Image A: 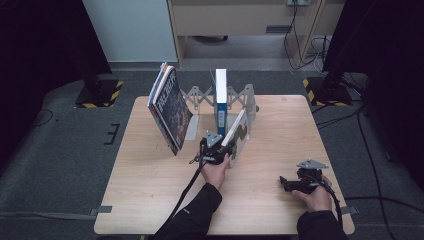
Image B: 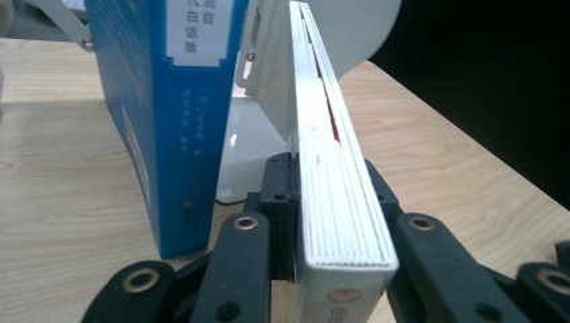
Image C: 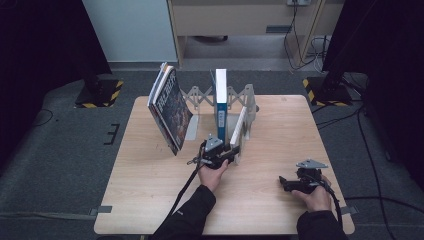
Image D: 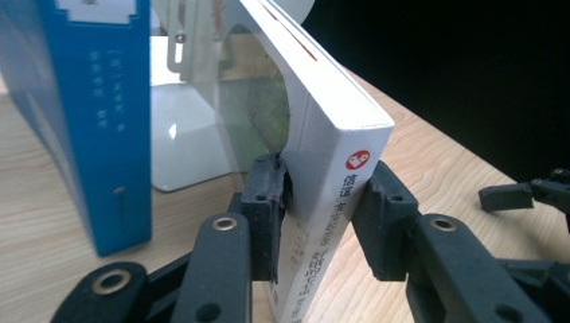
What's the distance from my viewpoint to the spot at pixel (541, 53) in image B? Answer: 29.6 inches.
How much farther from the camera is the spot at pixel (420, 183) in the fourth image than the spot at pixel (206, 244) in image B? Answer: 4.7 inches.
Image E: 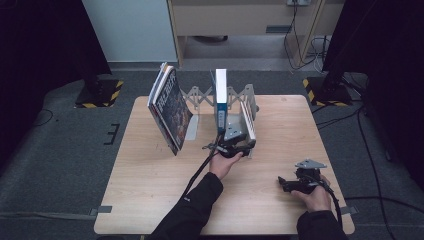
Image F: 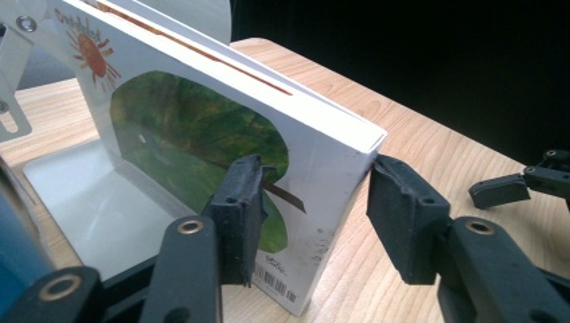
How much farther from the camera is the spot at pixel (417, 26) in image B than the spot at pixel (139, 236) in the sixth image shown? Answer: 40.4 inches.
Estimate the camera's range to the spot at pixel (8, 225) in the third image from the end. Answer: 5.9 inches.
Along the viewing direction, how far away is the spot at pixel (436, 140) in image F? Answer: 13.2 inches.
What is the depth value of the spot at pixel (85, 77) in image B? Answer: 10.7 inches.
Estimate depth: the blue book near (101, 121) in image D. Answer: 4.1 inches.
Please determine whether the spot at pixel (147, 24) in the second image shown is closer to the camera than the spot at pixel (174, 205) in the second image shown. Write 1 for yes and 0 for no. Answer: 1
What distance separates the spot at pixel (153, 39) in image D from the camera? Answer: 14.2 inches.
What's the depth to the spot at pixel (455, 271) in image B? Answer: 2.2 inches.
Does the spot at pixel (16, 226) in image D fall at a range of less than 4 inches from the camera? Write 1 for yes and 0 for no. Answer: 0
